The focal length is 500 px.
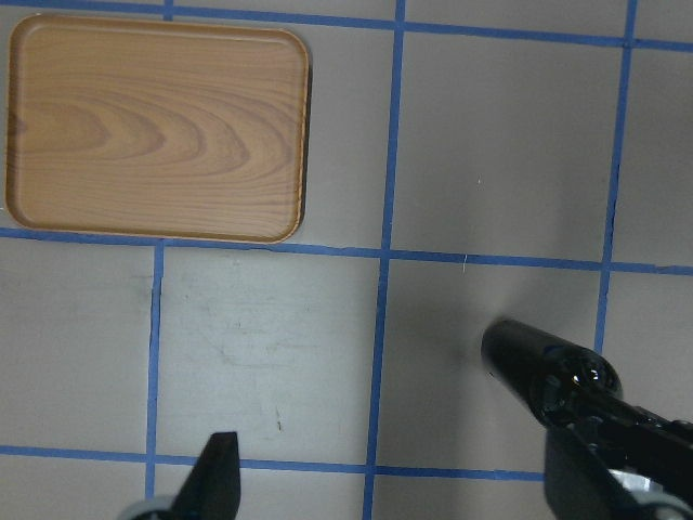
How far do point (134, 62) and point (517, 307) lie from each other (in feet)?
1.586

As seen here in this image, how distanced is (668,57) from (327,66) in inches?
14.41

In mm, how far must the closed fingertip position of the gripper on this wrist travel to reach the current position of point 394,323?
388

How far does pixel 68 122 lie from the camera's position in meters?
0.525

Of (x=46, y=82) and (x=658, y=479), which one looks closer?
(x=658, y=479)

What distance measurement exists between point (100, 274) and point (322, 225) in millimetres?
244

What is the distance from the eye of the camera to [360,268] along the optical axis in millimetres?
542

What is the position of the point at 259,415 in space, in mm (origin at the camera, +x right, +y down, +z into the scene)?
(-101, 172, 550)

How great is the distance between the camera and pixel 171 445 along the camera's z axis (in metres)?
0.550

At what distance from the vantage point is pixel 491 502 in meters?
0.561

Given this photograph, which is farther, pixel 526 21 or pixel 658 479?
pixel 526 21

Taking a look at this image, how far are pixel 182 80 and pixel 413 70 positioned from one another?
0.798 ft

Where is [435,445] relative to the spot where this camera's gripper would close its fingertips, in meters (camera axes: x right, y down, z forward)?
(0.082, 0.149, 0.395)

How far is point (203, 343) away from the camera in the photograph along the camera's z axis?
544 mm

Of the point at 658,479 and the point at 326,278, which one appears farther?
the point at 326,278

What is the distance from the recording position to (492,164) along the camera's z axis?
53.8 centimetres

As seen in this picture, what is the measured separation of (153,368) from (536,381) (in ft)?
1.286

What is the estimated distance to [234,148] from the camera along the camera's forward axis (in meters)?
0.531

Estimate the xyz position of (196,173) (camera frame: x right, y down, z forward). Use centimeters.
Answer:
(-16.4, -9.0, 53.2)

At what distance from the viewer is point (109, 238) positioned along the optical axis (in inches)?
21.06

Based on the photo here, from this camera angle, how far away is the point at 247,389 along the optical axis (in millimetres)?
548

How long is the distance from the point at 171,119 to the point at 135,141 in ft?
0.145

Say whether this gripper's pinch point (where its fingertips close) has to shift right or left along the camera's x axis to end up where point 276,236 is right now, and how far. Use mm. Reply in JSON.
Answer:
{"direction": "left", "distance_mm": 92}

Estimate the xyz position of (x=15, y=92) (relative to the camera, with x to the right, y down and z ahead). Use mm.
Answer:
(-351, -174, 521)

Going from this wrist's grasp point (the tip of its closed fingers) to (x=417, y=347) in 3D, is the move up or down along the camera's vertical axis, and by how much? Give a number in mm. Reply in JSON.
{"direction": "down", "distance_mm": 38}
